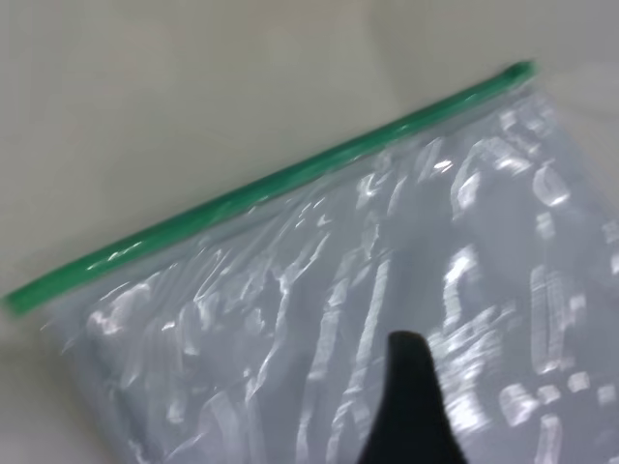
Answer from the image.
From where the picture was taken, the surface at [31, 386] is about 24.4 cm away.
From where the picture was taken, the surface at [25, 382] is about 24.3 cm away.
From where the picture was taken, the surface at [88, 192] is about 25.9 cm away.
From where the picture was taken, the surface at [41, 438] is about 24.1 cm away.
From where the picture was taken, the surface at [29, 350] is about 24.6 cm away.
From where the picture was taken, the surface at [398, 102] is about 33.7 cm away.
